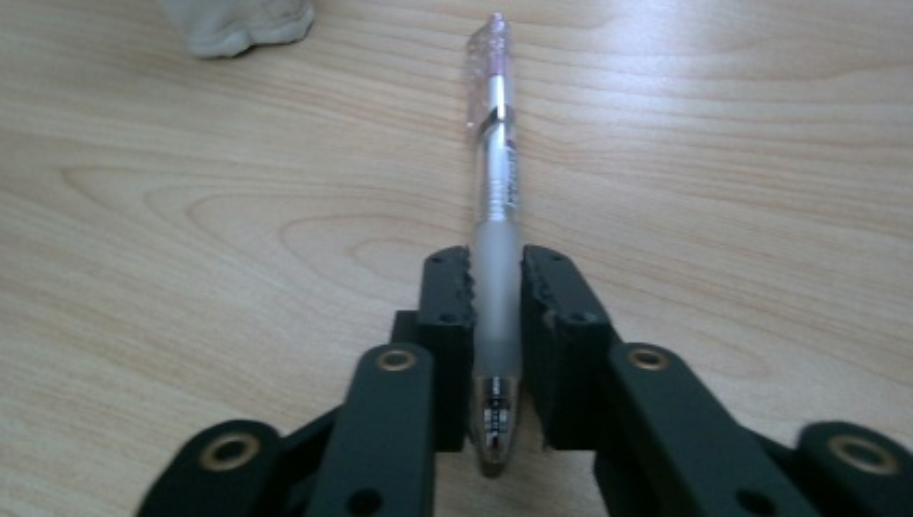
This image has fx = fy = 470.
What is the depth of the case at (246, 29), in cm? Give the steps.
True size ~ 4.2 cm
Endpoints: (181, 29), (308, 29)
Apparent size = 308 - 181 = 127 px
Distance = focal length * true size / apparent size = 470 * 4.2 / 127 = 15.5 cm
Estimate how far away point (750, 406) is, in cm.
10.1
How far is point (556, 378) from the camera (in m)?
0.072
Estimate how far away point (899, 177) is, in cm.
13.4
